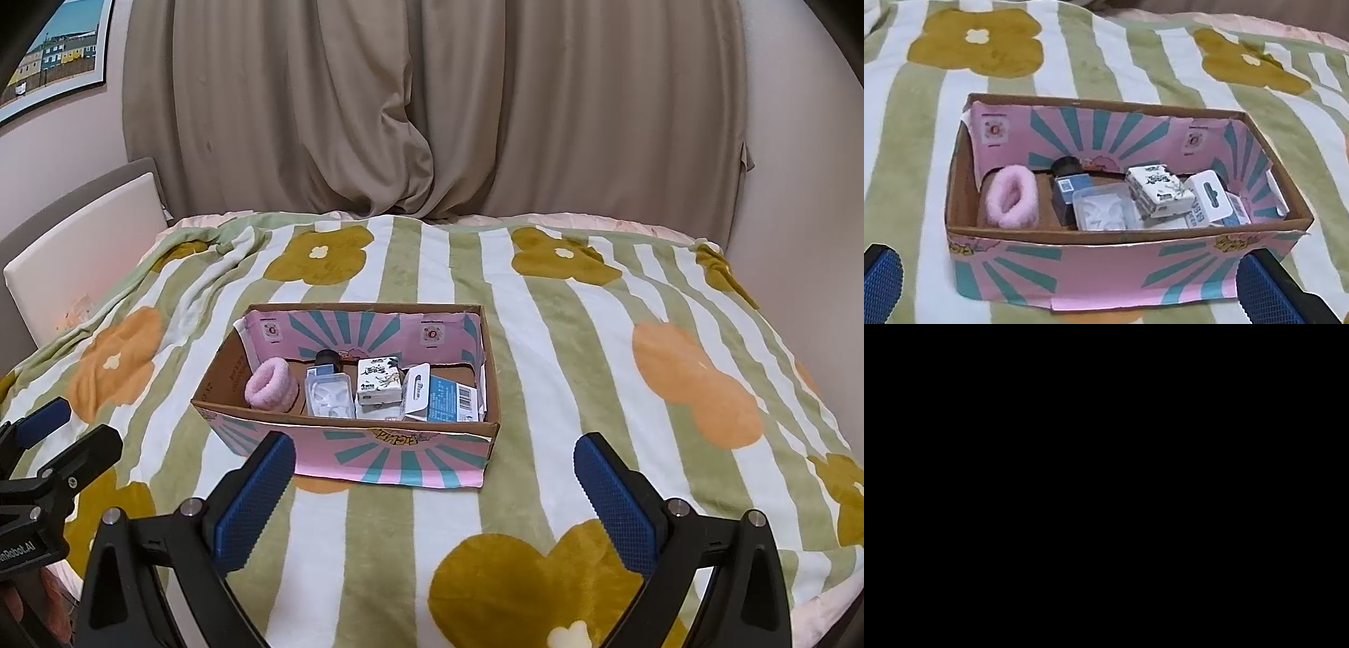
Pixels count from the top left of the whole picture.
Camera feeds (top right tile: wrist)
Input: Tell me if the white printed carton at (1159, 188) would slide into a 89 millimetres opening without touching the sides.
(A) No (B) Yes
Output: B
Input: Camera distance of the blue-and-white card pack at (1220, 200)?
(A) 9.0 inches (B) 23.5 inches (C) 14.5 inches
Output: C
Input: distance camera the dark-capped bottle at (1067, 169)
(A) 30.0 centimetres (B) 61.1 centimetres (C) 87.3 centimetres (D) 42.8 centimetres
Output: D
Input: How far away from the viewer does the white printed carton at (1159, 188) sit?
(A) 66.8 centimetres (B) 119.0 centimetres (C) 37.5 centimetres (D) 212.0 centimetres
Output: C
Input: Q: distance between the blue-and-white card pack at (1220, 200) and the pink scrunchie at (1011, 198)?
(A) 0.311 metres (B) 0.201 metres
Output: B
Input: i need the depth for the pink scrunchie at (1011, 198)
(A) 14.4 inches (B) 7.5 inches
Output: A
